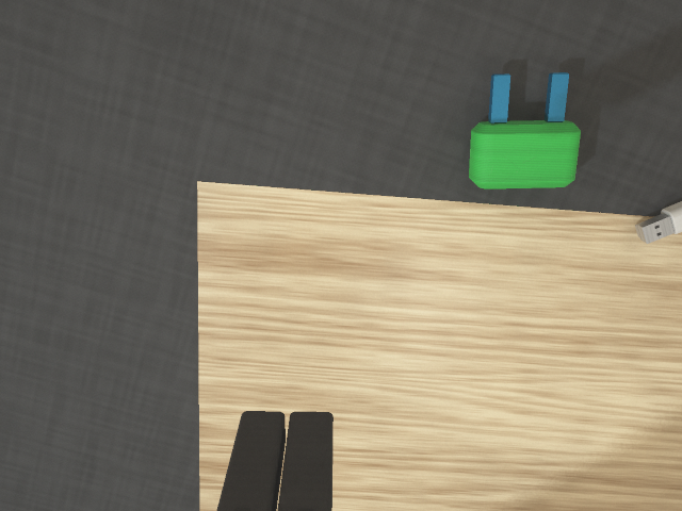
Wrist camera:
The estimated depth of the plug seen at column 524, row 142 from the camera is 21.4 cm.
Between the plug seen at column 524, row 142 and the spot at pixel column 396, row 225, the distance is 6.2 cm.
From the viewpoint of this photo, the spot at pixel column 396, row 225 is 24.4 cm away.
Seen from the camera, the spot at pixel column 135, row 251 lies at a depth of 24.8 cm.
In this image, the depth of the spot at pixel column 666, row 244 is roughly 24.7 cm.
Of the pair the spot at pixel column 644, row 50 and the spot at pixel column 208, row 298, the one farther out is the spot at pixel column 208, row 298.
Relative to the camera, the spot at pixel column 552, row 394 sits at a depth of 27.3 cm.
